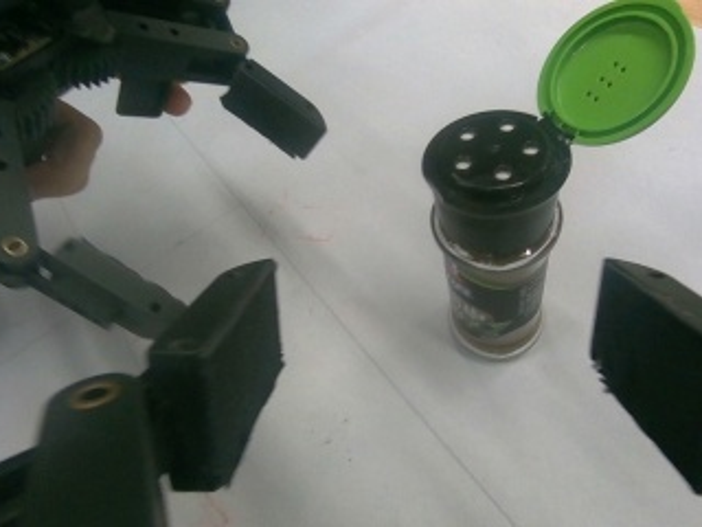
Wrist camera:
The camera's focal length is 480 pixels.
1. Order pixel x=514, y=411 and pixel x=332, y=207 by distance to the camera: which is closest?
pixel x=514, y=411
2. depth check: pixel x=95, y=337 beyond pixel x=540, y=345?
yes
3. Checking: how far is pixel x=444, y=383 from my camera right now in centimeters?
approx. 20.3 cm
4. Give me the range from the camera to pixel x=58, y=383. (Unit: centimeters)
approx. 25.5 cm
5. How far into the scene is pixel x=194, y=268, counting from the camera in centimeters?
approx. 27.6 cm
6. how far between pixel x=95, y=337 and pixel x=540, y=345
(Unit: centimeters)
approx. 22.8 cm
